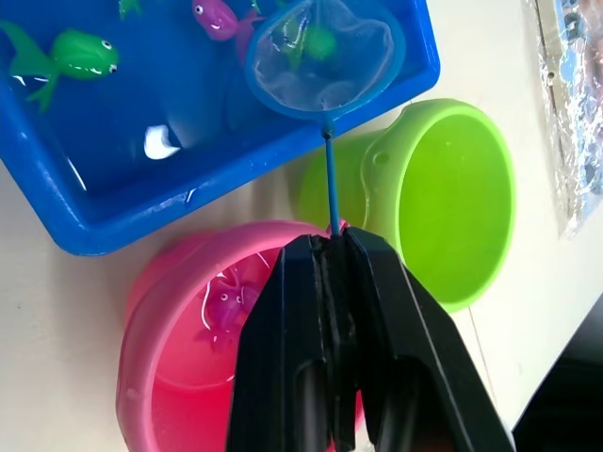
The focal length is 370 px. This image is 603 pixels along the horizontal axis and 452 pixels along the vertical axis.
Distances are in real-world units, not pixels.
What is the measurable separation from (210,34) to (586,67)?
44.6 centimetres

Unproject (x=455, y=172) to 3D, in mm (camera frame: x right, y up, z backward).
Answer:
(92, 30, -221)

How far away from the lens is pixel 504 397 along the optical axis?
1.319 feet

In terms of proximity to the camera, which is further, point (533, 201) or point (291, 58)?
point (533, 201)

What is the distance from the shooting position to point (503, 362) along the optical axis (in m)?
0.394

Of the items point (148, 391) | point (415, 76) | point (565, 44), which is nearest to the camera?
point (148, 391)

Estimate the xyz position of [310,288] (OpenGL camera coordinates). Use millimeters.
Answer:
(2, -12, -68)

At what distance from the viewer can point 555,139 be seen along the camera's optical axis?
1.311 ft

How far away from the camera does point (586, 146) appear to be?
0.437 m

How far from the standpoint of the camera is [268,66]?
16.3cm

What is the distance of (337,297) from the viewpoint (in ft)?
0.239

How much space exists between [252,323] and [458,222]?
0.192 m

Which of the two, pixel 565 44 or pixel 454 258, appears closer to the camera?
pixel 454 258

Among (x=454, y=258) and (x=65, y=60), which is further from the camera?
(x=454, y=258)

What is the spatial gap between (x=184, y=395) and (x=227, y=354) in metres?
0.028

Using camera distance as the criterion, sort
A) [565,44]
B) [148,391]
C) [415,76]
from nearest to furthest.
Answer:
[148,391] → [415,76] → [565,44]

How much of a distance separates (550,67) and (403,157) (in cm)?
33.3

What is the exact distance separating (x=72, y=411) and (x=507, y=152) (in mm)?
255

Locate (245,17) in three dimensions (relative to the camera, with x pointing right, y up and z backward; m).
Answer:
(-0.028, 0.102, -0.182)

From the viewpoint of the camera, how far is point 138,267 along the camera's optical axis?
0.178m

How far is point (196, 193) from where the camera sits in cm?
14.0

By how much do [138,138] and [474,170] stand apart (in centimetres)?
18.2

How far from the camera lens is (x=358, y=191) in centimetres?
17.3
